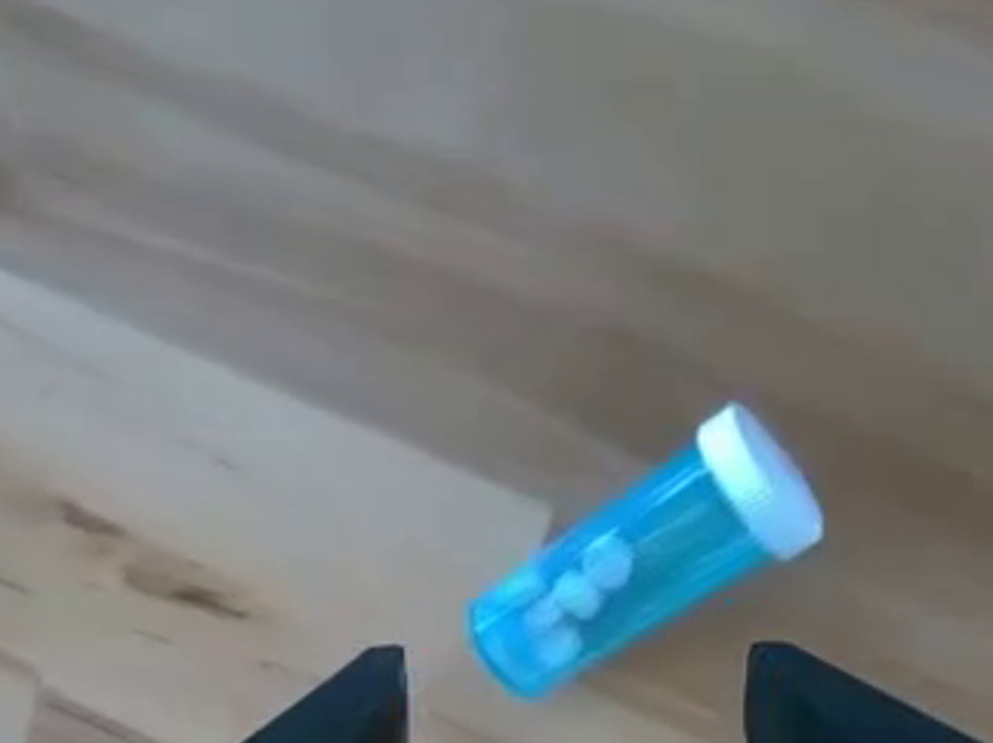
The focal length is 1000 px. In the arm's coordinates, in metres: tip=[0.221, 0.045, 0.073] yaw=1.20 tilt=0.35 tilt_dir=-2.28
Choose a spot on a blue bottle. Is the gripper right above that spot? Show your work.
Blue bottle: at (639, 556)
Going straight down, the gripper lands at: (686, 531)
Gap right in the picture ~ -0.009 m
Gap up in the picture ~ -0.005 m
Picture right, in the arm's axes = (cos(yaw), sin(yaw)) = (cos(1.20), sin(1.20)) = (0.362, 0.932)
Picture up, in the arm's axes = (-sin(yaw), cos(yaw)) = (-0.932, 0.362)
Move = gap right * picture right + gap up * picture up = -0.009 * (0.362, 0.932) + (-0.005) * (-0.932, 0.362) = (0.001, -0.010) m
Target = tip + move = (0.221, 0.045) + (0.001, -0.010) = (0.222, 0.035) m
Distance to move = sqrt(0.001**2 + (-0.010)**2) = 0.010 m
Lined up (within 0.02 m)? 0.010 < 0.02, so yes
